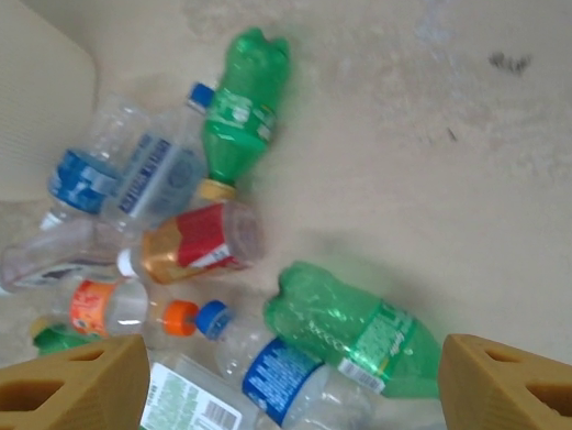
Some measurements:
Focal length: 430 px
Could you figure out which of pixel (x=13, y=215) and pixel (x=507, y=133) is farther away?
pixel (x=13, y=215)
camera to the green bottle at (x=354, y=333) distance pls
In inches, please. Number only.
11.6
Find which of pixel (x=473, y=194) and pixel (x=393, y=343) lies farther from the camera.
pixel (x=473, y=194)
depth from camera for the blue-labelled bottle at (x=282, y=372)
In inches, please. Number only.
12.4
